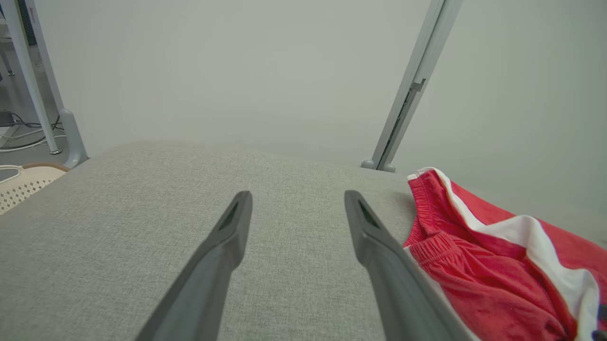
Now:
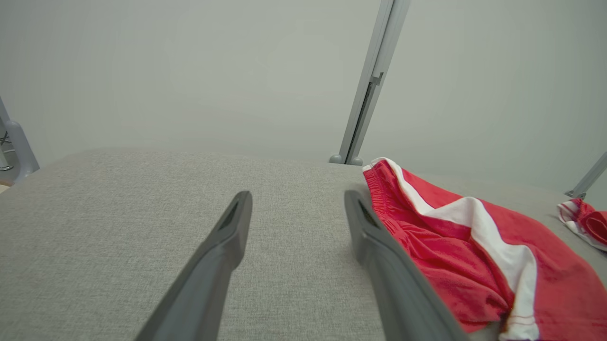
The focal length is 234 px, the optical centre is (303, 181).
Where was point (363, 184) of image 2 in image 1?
[405, 194]
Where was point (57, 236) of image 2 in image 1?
[117, 221]
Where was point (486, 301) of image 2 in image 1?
[545, 326]
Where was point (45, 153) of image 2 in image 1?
[94, 141]
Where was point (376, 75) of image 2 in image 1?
[418, 81]
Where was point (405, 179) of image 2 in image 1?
[453, 191]
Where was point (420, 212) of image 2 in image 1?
[471, 227]
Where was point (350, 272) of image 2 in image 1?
hidden
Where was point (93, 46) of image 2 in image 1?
[146, 43]
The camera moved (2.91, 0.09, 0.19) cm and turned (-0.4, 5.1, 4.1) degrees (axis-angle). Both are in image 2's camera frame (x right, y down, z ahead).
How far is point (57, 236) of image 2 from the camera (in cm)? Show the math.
Match in image 1: (117, 221)
Lens distortion: too large to triangulate
Estimated depth ≈ 20.3 cm
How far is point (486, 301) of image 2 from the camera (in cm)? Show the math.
Match in image 1: (545, 326)
Lens distortion: too large to triangulate
Estimated depth ≈ 17.4 cm
